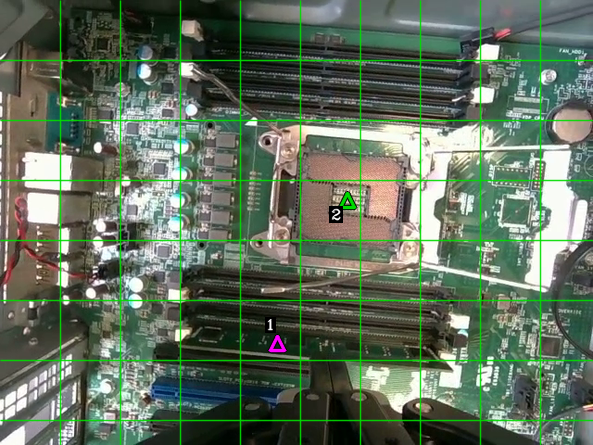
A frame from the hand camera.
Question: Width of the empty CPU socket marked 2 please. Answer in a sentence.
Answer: The estimated width of the empty CPU socket marked 2 is 5.8 cm.

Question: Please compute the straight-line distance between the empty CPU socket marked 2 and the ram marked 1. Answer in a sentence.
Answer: The estimated distance from the ram marked 1 to the empty CPU socket marked 2 is 8.5 cm.

